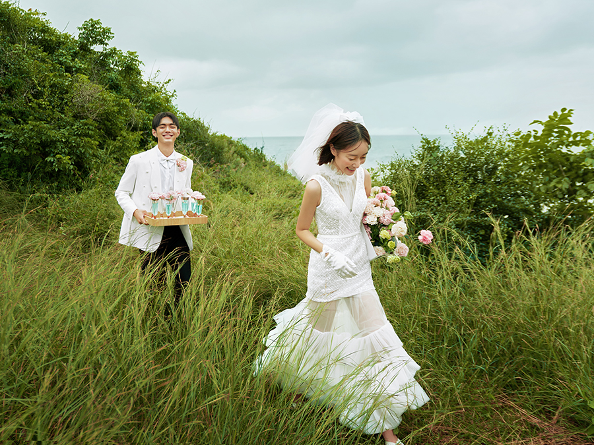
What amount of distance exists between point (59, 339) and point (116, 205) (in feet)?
15.6

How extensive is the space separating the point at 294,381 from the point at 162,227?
2.05m

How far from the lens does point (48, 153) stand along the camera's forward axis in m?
7.53

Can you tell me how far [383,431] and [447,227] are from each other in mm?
2383

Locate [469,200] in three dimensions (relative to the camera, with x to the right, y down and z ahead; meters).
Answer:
(1.85, -0.23, 4.90)

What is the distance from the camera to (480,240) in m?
4.82

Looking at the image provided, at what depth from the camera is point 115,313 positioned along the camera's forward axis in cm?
256

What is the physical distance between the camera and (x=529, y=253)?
3694 mm

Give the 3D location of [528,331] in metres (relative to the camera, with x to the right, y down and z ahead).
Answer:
(1.51, 0.71, 2.98)

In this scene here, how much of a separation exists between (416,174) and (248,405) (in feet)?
12.7

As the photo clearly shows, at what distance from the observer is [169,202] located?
148 inches

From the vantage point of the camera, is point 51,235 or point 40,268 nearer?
point 40,268

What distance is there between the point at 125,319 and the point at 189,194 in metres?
1.78

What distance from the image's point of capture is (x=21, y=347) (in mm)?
1939

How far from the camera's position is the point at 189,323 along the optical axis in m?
2.56

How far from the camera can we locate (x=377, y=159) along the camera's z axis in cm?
696

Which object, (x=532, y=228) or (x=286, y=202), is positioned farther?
(x=286, y=202)

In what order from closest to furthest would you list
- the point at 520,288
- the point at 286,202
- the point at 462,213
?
the point at 520,288, the point at 462,213, the point at 286,202

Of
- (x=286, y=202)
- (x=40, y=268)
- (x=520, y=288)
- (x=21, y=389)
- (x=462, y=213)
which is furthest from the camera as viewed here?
(x=286, y=202)

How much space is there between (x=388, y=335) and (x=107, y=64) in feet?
35.1

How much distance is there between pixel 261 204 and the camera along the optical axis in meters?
7.71

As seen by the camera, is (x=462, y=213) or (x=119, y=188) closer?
(x=119, y=188)

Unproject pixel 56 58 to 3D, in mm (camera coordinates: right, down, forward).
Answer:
(-4995, -3411, 9230)
